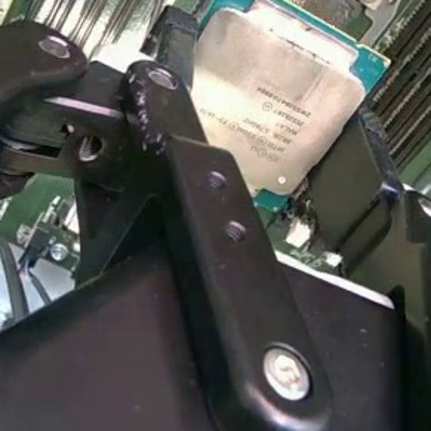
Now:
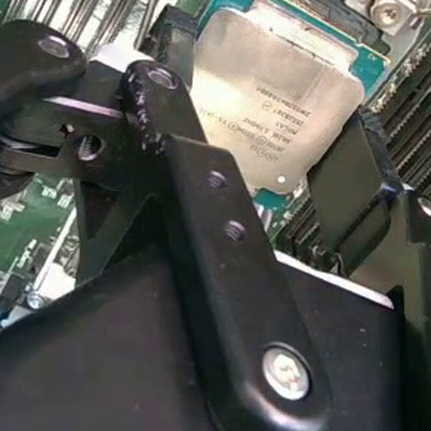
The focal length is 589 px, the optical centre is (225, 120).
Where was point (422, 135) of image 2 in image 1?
[402, 99]
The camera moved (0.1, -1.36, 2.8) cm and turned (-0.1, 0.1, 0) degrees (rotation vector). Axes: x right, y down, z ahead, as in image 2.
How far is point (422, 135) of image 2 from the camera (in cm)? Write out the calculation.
In image 1: (402, 99)
Lens distortion: small
Without the rotation = (402, 99) rotated by (0.1, -0.1, 0) degrees = (401, 98)
Parallax in y = 98 − 135 = -37 px
Pixels from centre = 98 − 120 = -22 px
Depth = (focal length × move down − pixels from centre × move ahead) / parallax = (589 × (-1.36) − (-22) × 2.8) / (-37) = (-801.04 − (-61.6)) / (-37) = -739.44 / (-37) = 20.0 cm
